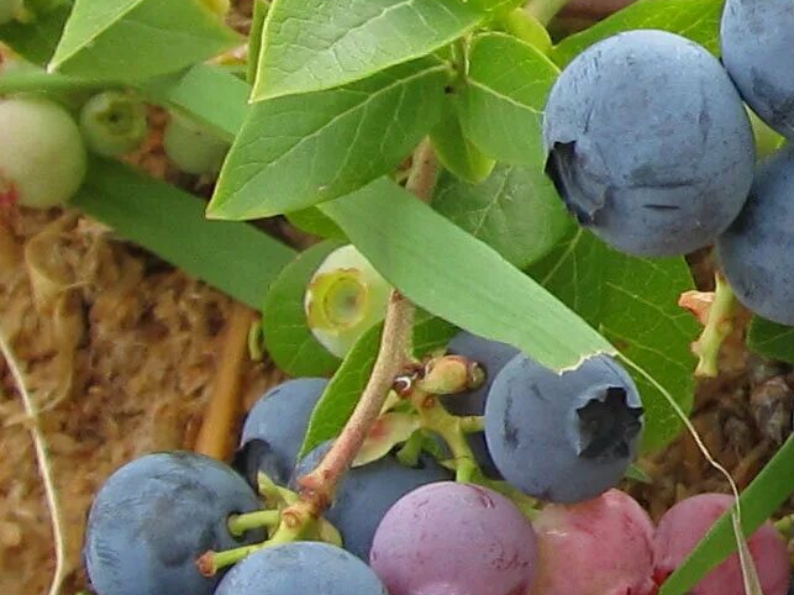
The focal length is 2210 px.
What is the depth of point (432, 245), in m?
0.17
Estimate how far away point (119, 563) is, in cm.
17.3
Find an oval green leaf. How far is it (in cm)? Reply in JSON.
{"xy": [351, 21], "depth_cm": 15.9}
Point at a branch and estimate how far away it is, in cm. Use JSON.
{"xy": [377, 380], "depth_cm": 17.1}
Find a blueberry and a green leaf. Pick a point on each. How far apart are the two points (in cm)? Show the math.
Blueberry: pixel (650, 143), depth ~ 14.2 cm
Green leaf: pixel (461, 277), depth ~ 16.5 cm
Gap in the image plane ~ 1.4 cm
Depth gap = 16.5 - 14.2 = 2.3 cm
Total distance = sqrt(gap in the image plane**2 + depth gap**2) = sqrt(1.4**2 + 2.3**2) = 2.7 cm
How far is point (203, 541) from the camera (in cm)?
17.3
